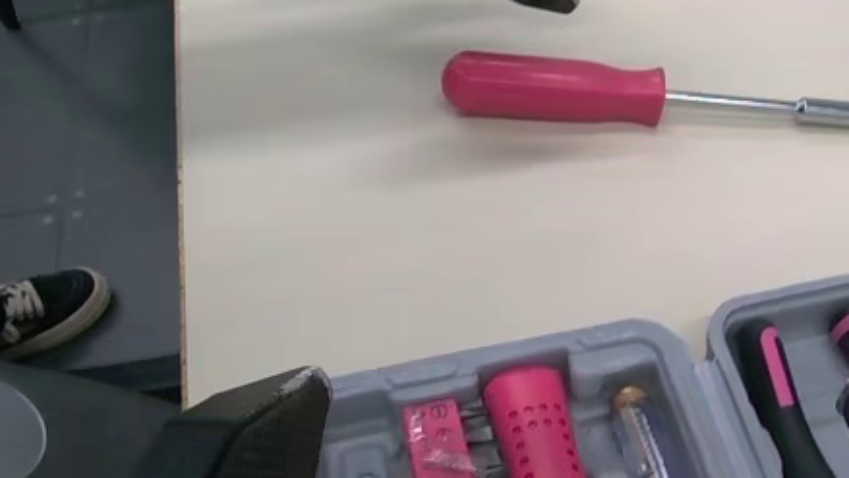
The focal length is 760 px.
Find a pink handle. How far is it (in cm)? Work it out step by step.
Pixel: (482, 82)
Opposite edges: (441, 80), (663, 97)
Apparent span = sqrt((663 - 441)**2 + (97 - 80)**2) = 223 px
Actual span ~ 8.6 cm
Distance = focal length * actual span / apparent span = 760 * 8.6 / 223 = 29.3 cm
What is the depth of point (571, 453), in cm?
21.3
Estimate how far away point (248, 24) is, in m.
0.339
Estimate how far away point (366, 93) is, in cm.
31.2
